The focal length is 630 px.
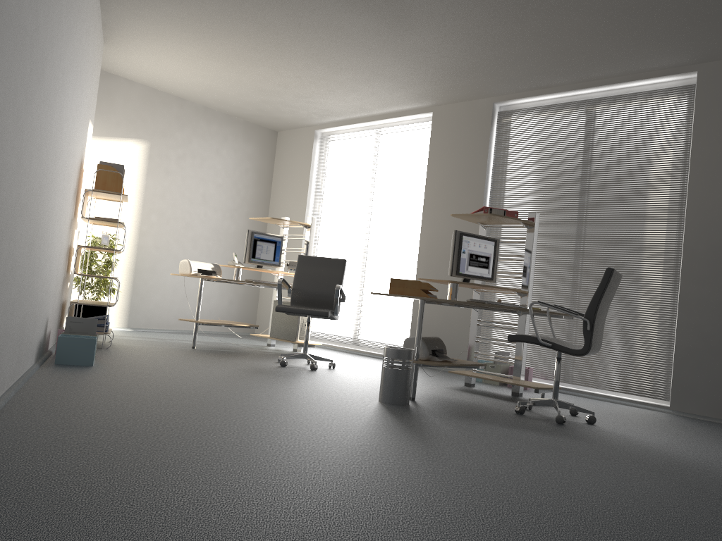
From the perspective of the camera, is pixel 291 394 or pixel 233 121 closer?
pixel 291 394

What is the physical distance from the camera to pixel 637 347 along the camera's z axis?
5526 mm

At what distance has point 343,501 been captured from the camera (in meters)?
2.05

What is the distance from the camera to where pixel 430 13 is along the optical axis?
16.3 ft

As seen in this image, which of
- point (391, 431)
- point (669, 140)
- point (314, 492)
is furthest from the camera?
point (669, 140)

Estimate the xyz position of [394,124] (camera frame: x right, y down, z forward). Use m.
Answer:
(0.42, -1.83, 7.83)

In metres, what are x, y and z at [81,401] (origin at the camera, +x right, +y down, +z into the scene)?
(-1.43, 0.67, 3.19)

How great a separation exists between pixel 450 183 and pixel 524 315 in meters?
2.21

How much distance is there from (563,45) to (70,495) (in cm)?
501

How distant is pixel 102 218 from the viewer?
572 centimetres

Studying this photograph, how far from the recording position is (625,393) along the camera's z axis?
5548 millimetres

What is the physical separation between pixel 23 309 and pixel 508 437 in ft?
8.87

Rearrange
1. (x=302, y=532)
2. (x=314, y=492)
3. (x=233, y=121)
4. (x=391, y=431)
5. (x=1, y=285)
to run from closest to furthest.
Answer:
(x=302, y=532) → (x=314, y=492) → (x=1, y=285) → (x=391, y=431) → (x=233, y=121)

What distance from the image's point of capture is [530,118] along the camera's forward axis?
255 inches

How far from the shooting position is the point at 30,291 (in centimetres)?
350

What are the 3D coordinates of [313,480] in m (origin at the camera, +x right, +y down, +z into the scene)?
(-0.17, 0.76, 2.26)

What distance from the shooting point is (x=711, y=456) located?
353 cm

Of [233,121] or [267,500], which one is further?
[233,121]

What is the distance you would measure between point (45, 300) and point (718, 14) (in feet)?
16.9

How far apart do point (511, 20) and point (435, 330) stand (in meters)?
3.32

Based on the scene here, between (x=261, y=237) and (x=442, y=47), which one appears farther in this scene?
(x=261, y=237)

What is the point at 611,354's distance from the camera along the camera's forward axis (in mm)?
5662

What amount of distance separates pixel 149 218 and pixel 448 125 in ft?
12.5
